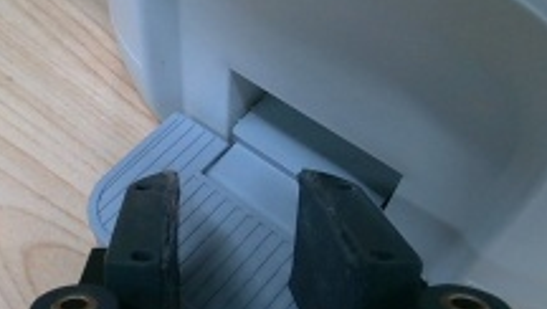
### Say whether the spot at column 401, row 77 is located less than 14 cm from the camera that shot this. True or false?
True

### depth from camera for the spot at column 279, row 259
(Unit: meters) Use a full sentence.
Along the camera's viewing axis, the spot at column 279, row 259 is 0.101 m out.

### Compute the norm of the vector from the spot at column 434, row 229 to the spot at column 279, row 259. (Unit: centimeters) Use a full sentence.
The direct distance between the spot at column 434, row 229 and the spot at column 279, row 259 works out to 2.8 cm.

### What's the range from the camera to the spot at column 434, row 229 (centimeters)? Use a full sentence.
The z-distance from the camera to the spot at column 434, row 229 is 10.2 cm.

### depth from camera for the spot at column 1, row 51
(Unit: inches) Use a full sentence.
Seen from the camera, the spot at column 1, row 51 lies at a depth of 6.2 in.

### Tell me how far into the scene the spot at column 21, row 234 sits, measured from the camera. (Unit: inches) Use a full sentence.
In camera coordinates, the spot at column 21, row 234 has a depth of 4.8 in.

